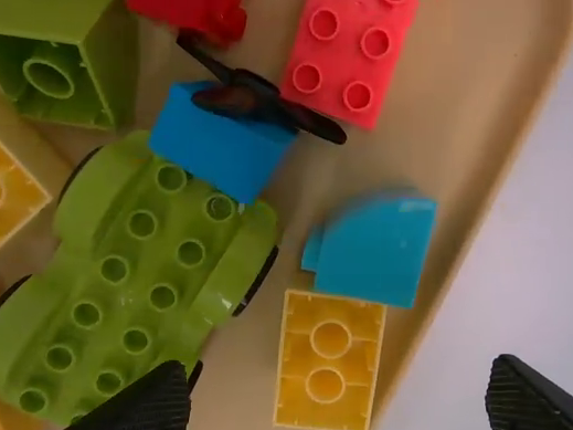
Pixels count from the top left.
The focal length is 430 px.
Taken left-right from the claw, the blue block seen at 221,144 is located 1.2 in to the left.
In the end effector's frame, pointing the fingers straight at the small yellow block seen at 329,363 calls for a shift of 0.1 in to the left and 1.2 in down.
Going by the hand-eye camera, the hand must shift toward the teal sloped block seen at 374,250 up.
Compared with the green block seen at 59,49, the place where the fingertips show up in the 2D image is lower.
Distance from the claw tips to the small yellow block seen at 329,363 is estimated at 1.9 in.
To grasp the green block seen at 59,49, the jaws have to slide left.
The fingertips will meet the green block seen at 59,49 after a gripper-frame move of 3.0 in to the left, 2.5 in up and 2.2 in forward.
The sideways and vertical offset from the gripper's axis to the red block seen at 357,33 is 0.2 in to the right and 2.7 in up.
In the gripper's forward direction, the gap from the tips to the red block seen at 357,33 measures 2.9 in.
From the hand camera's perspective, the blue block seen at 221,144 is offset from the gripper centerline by 1.6 in up.
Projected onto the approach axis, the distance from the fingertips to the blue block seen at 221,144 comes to 1.7 in.
